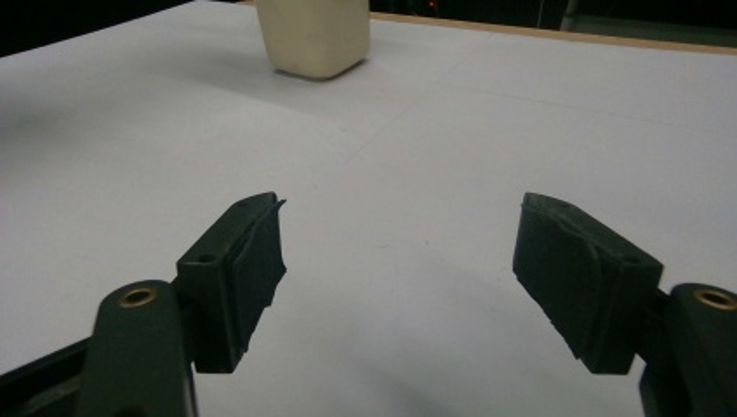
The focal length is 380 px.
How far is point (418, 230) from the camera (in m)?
0.190
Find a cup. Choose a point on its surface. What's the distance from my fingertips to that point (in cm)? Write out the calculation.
Where the fingertips would meet: at (397, 230), depth ≈ 11.2 cm
Cup: at (315, 33), depth ≈ 30.4 cm
Ahead = object depth - fingertip depth = 30.4 - 11.2 = 19.2 cm
Right of the fingertips ≈ -5.1 cm
Down from the fingertips ≈ -14.7 cm
Total distance = √(ahead² + right² + down²) = √(19.2² + (-5.1)² + (-14.7)²) = 24.7 cm
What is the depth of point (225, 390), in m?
0.135
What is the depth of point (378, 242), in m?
0.185
